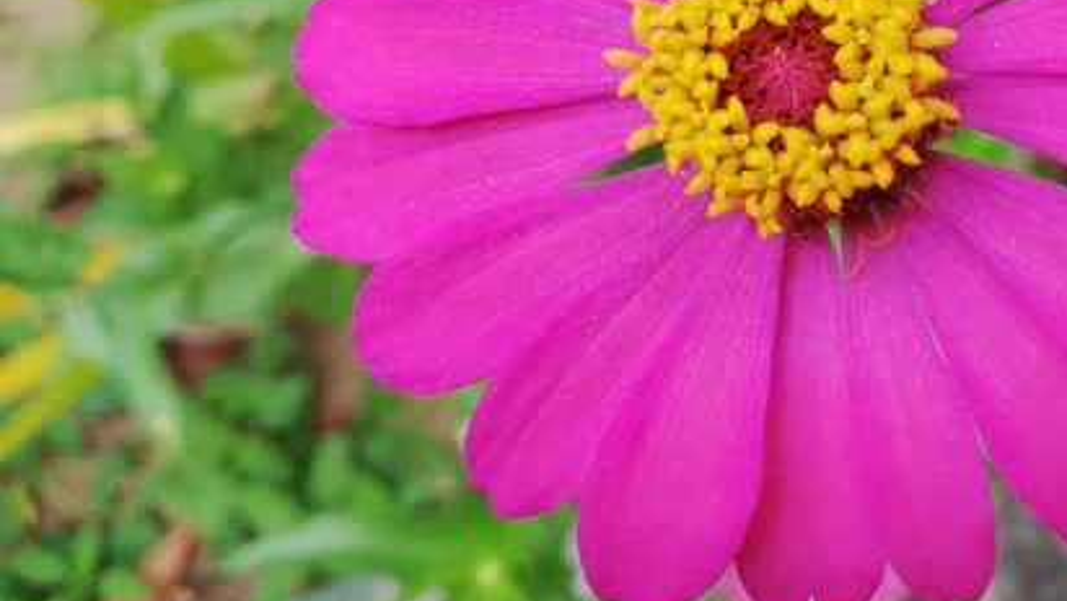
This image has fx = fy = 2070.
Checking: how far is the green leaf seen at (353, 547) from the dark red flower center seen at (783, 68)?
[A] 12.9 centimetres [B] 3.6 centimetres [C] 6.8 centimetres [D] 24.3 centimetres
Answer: C
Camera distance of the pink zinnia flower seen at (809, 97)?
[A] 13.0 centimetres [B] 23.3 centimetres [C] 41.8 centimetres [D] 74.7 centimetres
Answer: A
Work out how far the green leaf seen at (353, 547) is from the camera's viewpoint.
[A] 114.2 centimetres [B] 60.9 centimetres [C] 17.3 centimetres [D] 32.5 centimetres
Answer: C
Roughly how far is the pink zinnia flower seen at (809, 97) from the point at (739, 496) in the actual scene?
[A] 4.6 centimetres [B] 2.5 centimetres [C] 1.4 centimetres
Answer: B
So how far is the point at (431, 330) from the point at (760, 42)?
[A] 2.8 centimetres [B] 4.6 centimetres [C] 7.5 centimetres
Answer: A
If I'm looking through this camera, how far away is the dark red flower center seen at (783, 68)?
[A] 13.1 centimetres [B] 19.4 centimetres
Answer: A
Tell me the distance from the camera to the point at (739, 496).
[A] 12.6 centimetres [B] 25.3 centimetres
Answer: A
